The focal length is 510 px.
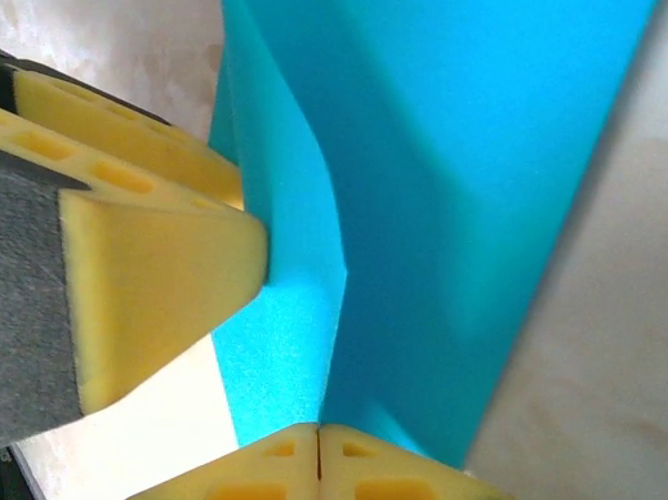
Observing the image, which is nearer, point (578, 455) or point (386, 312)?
point (578, 455)

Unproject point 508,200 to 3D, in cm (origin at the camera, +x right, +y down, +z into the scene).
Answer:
(2.8, -0.8, 8.1)

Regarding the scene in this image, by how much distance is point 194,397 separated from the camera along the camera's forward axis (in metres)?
0.162

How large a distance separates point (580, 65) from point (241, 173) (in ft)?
0.247

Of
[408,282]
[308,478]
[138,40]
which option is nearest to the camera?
[308,478]

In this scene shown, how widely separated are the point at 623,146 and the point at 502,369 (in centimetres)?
4.0

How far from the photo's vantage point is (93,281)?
67 millimetres

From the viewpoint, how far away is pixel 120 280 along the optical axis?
0.229 ft

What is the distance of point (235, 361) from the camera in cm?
13.8

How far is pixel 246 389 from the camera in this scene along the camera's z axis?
0.444 feet

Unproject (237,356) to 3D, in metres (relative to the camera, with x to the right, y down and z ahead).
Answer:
(-0.026, 0.029, 0.136)

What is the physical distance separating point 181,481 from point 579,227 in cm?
6.8

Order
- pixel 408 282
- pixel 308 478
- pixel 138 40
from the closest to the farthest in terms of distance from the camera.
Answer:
pixel 308 478 < pixel 408 282 < pixel 138 40

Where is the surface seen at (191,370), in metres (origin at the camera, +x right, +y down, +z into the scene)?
(-0.046, 0.039, 0.162)

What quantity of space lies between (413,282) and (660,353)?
1.57 inches

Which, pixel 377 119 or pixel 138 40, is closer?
pixel 377 119

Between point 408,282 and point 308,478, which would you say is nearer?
point 308,478

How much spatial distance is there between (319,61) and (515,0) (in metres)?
0.041

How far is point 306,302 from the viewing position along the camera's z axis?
11.5cm

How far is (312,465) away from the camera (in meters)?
0.073

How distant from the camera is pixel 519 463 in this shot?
86mm

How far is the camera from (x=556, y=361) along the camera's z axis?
0.080m

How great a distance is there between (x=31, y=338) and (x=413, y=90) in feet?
0.238
